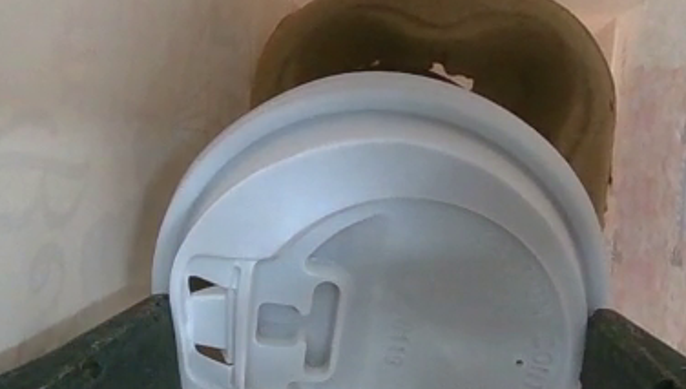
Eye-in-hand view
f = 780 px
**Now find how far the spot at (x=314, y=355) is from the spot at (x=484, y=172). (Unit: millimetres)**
I'd say 42 mm.

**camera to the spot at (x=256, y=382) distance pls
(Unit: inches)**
5.2 in.

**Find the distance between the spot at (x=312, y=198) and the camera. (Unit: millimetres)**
125 mm or so.

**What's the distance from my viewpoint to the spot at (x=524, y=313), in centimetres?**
Roughly 12.6 cm from the viewpoint.

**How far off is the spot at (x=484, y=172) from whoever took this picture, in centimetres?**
12.1 cm, roughly.

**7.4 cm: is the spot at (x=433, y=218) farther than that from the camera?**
yes

